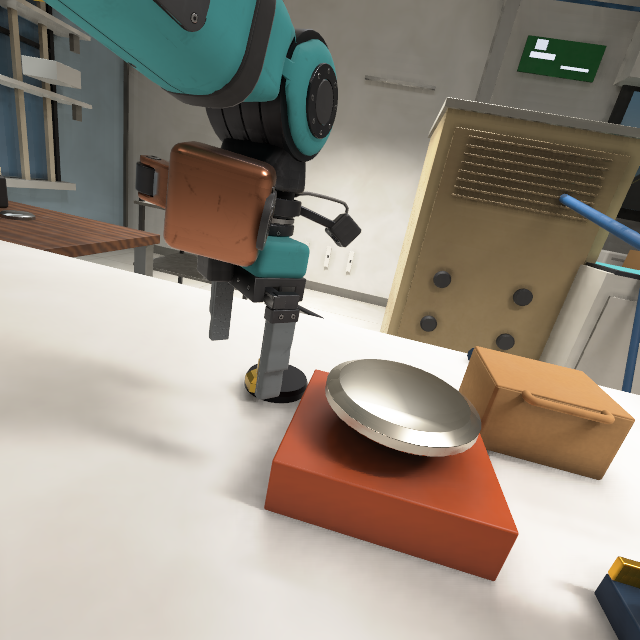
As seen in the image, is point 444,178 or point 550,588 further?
point 444,178

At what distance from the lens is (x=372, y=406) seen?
31.0cm

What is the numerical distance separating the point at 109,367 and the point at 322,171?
11.746 ft

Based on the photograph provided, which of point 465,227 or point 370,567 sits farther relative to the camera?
point 465,227

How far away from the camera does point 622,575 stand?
28.1 cm

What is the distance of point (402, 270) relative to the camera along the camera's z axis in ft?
7.18

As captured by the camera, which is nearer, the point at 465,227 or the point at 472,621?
the point at 472,621

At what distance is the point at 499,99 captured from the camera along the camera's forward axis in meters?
3.21

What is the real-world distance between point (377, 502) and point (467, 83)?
12.880 ft

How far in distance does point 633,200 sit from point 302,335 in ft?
12.64

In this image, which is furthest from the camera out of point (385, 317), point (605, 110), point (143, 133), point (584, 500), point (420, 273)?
point (143, 133)

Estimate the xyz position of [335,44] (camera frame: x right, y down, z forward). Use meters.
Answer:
(0.144, -2.559, 3.318)

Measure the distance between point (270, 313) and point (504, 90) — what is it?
12.902ft

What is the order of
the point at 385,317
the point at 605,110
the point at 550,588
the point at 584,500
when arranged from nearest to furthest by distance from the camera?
the point at 550,588 < the point at 584,500 < the point at 385,317 < the point at 605,110

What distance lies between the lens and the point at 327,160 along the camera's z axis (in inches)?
142.91

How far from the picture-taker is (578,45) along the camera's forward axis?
295.4 cm

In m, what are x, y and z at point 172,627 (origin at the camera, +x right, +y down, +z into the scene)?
(-0.092, 0.192, 0.223)

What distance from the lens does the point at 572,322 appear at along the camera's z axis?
182.7 centimetres

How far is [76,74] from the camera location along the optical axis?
2269 millimetres

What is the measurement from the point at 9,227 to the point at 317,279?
2.99 m

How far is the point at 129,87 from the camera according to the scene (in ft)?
12.40

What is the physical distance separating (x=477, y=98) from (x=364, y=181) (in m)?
1.16

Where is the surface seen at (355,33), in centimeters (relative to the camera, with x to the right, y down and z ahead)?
(32.4, -261.7, 326.3)
